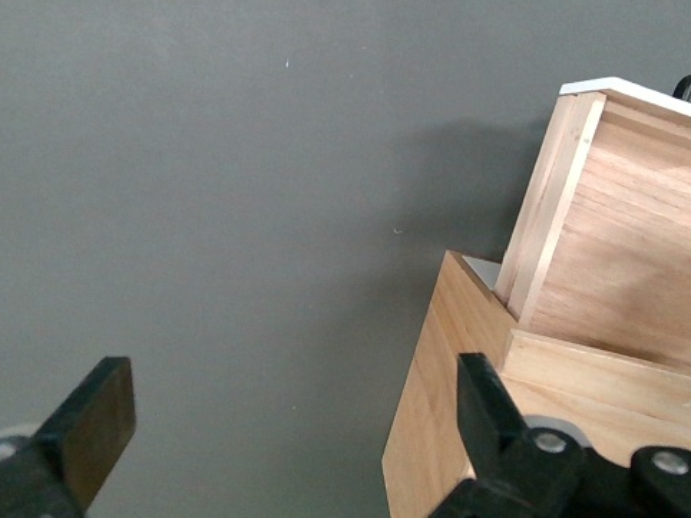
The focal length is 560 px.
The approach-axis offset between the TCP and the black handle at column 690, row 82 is 0.26 meters.
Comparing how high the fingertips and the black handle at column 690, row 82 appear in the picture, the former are lower.
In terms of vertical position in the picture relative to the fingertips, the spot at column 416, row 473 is further down.
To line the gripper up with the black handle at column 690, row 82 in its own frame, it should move 0.28 meters to the right and 0.11 meters up.
